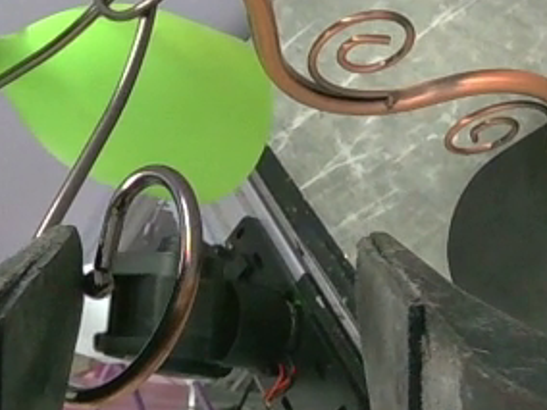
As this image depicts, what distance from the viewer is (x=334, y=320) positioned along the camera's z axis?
55.5 cm

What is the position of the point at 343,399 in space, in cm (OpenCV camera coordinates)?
(4.7, 13.0, 52.0)

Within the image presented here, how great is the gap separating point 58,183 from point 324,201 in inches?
12.77

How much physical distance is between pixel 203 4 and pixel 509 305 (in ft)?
1.352

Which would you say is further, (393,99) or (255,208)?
(255,208)

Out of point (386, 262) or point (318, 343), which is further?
point (318, 343)

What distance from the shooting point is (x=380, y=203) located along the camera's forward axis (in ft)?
1.790

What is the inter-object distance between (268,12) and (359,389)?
347mm

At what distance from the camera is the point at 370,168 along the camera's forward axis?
55.9cm

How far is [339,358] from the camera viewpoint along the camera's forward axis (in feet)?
1.759

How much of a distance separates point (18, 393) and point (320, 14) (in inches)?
22.43

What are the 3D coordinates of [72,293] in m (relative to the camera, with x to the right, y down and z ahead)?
(-0.037, 0.016, 0.138)

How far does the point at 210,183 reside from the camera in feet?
1.080

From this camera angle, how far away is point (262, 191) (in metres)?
0.647

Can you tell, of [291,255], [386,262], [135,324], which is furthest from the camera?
[291,255]

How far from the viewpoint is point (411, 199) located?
52.7cm

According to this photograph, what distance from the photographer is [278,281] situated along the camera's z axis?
59.1 cm

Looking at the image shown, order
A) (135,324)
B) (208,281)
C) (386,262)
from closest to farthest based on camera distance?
(386,262) < (135,324) < (208,281)

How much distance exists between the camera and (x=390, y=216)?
53.7cm

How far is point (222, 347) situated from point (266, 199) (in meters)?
0.163

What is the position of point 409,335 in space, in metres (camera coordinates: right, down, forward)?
(0.018, 0.017, 0.102)

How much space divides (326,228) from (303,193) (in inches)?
1.64
